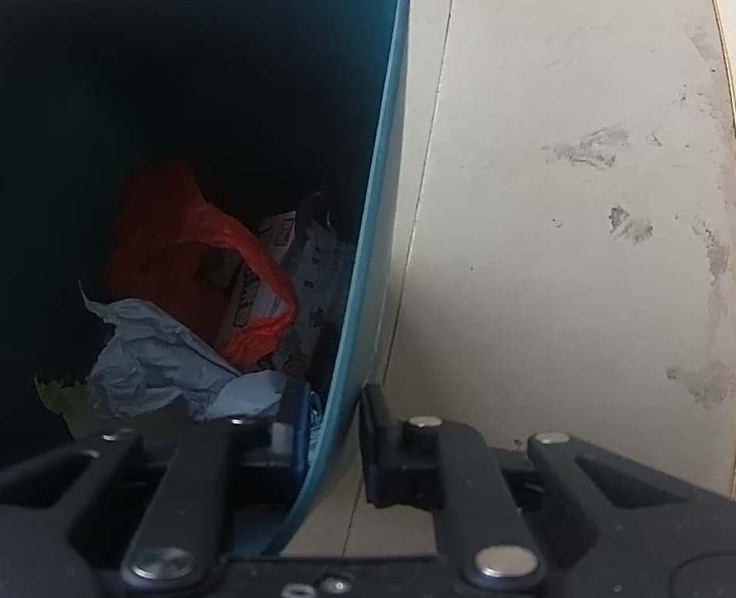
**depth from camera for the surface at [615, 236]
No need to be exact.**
42 centimetres

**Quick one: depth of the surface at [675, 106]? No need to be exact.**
45 centimetres

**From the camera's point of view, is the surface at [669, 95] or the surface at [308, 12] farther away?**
the surface at [669, 95]

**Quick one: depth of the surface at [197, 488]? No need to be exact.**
7 centimetres

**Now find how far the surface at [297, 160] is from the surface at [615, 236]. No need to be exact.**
26 centimetres

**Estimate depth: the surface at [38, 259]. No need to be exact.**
28 centimetres

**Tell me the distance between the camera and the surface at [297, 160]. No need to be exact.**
31 centimetres

